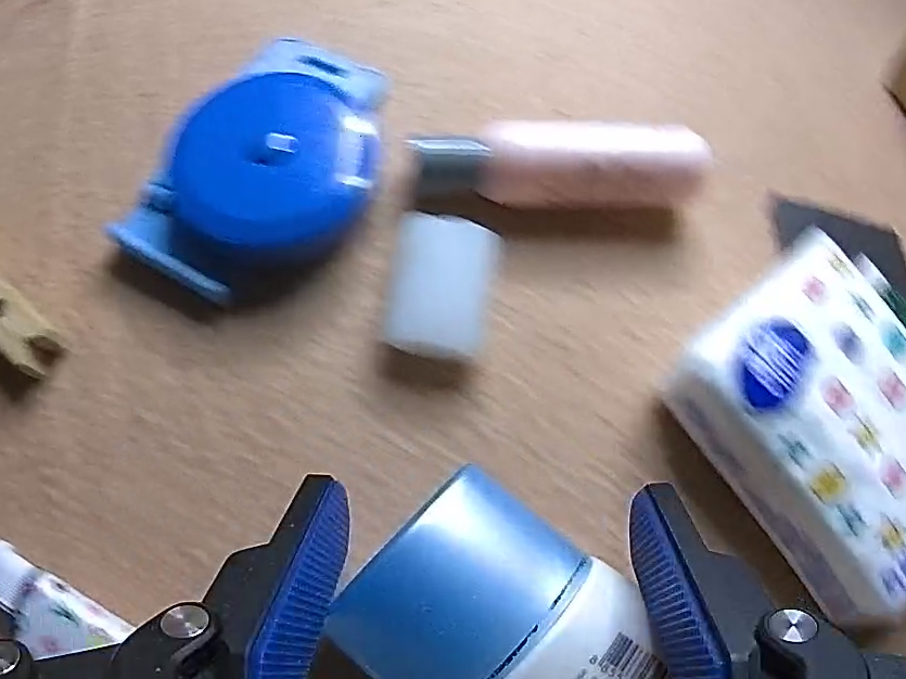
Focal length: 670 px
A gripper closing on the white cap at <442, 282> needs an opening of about 2.3 centimeters.
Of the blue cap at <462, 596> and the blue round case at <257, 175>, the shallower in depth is the blue cap.
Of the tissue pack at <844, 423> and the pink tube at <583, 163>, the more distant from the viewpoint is the pink tube.
